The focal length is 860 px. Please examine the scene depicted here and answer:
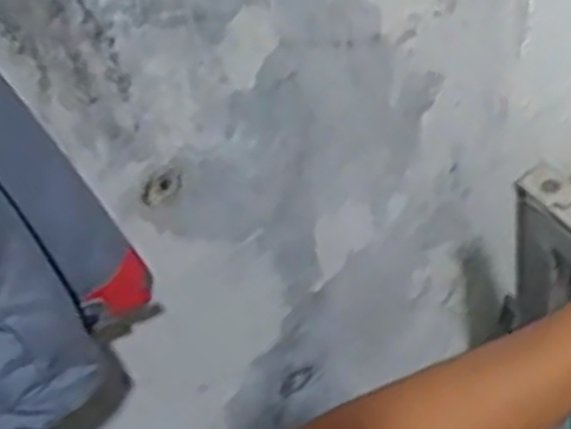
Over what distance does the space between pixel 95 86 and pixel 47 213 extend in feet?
0.258

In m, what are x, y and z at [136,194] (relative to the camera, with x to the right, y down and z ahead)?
(-0.095, -0.013, 0.598)

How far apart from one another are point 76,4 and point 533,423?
1.085 feet

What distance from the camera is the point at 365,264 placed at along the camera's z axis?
79.3cm

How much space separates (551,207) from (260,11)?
226 millimetres

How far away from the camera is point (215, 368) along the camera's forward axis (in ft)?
2.458

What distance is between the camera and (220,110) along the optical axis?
1.956 ft

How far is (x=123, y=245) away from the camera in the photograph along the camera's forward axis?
1.880ft

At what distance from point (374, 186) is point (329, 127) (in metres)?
0.095

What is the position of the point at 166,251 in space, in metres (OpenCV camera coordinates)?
(-0.082, 0.026, 0.644)

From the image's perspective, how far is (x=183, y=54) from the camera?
55.7 centimetres

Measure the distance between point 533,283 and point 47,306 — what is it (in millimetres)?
306

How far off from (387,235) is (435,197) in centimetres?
5.9

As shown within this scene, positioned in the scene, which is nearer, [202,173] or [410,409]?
[410,409]

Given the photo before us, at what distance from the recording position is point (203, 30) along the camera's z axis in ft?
1.822

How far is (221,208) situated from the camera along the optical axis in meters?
0.649

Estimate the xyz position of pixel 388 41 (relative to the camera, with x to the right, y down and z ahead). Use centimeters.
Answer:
(7.7, -12.9, 64.3)

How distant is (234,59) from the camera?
580 mm

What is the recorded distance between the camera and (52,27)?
50.4 centimetres
